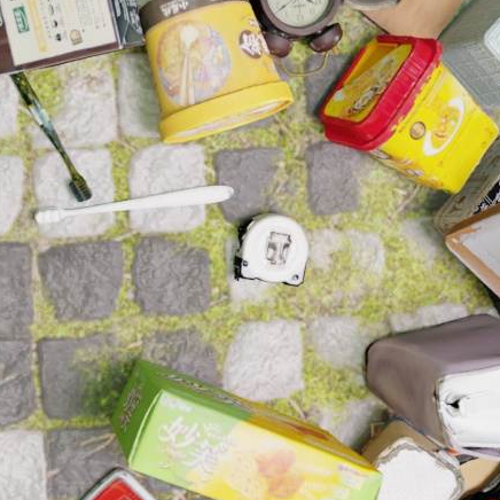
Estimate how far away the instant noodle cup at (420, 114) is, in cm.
95.6
